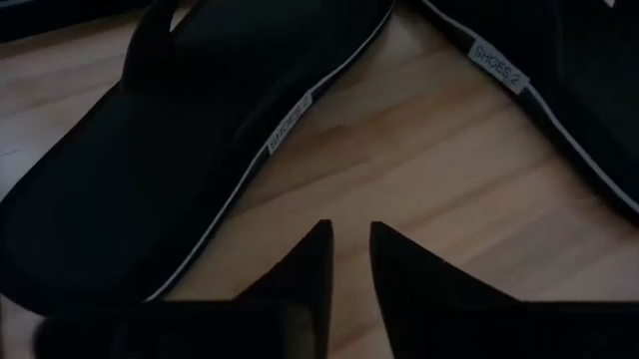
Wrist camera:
If rows were numbered upward starting from the bottom edge, which of the thin black flip-flop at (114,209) or the black slide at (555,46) would be in a higher-numbered row?
=> The black slide
Would a person facing the camera see the thin black flip-flop to the right of the black slide?
=> Yes
Suppose two copies of the black slide slid sideways at the same speed in opposite directions. Which way, right or left, is the one that exits the photo last going?
=> Left
If the image were rotated by two quarter turns, would the thin black flip-flop sit on the right or left?
=> Right
If y counts upward from the bottom of the image, does max(y of the black slide, y of the thin black flip-flop) equal the y of the black slide?
=> Yes
